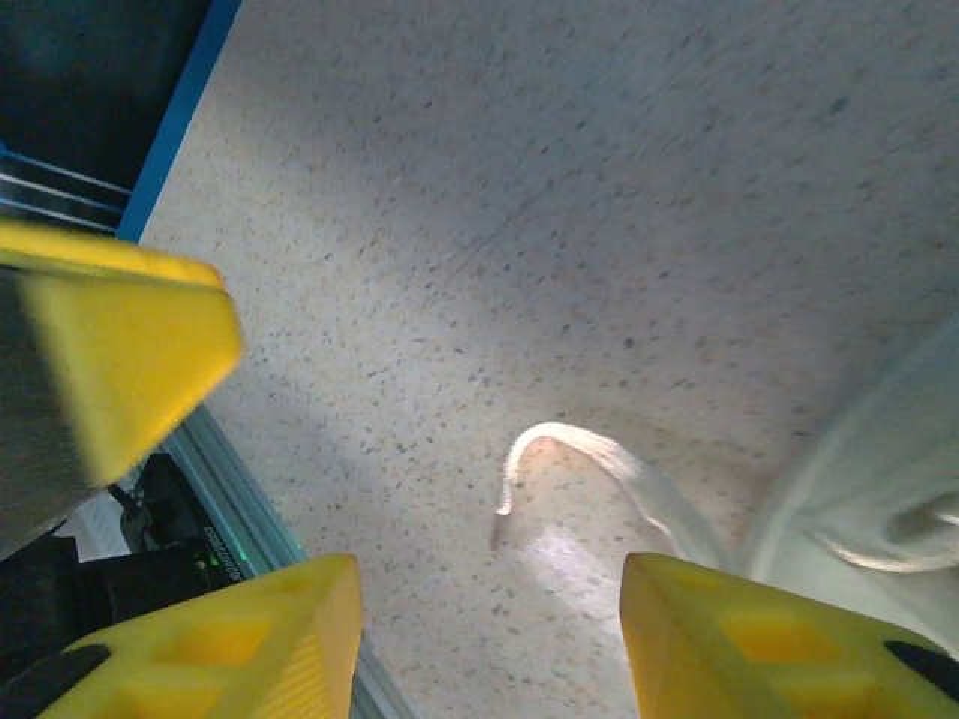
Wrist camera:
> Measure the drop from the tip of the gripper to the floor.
The drop is 13.7 centimetres.
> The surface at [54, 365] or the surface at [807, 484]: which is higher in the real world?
The surface at [54, 365] is higher.
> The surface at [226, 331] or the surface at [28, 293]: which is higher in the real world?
It's the surface at [28, 293].
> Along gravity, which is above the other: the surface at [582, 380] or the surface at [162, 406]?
The surface at [162, 406] is higher.
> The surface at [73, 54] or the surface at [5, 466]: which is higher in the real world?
The surface at [5, 466] is higher.
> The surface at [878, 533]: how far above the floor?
It's 5.2 centimetres up.
